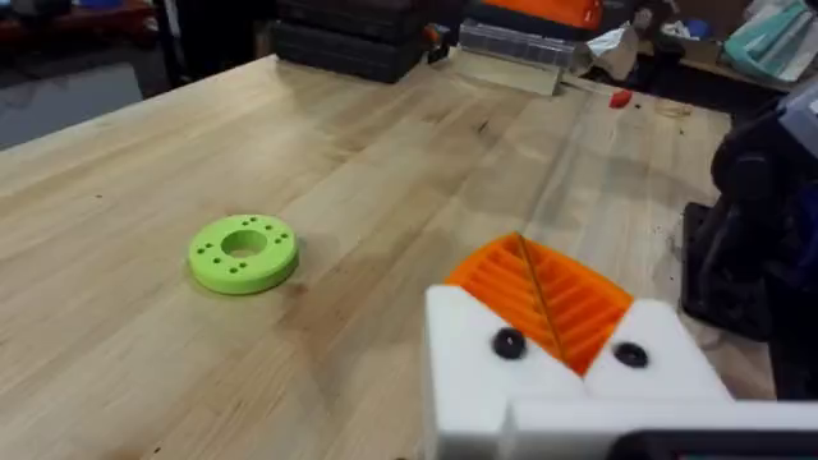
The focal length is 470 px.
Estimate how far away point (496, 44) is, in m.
0.79
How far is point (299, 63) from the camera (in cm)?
81.5
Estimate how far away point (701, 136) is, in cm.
73.9
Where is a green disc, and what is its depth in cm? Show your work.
Pixel: (243, 253)
Opposite edges: (188, 254), (297, 254)
Span in the image = 297 − 188 = 109 px
True span ≈ 8.8 cm
Distance from the camera = focal length × true span ÷ span in the image = 470 × 8.8 ÷ 109 = 37.9 cm
